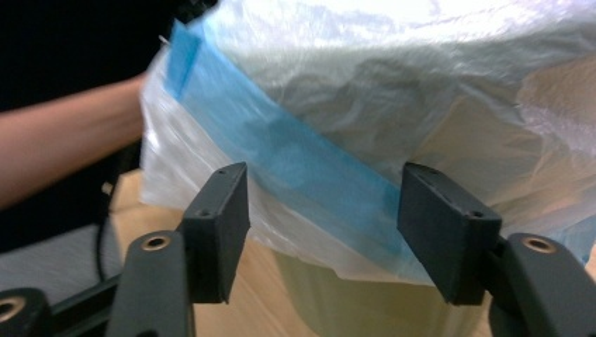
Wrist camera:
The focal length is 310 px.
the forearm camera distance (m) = 0.281
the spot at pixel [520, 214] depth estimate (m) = 0.096
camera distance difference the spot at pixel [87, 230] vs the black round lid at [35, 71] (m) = not in the image
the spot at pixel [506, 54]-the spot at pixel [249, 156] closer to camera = spot at pixel [506, 54]
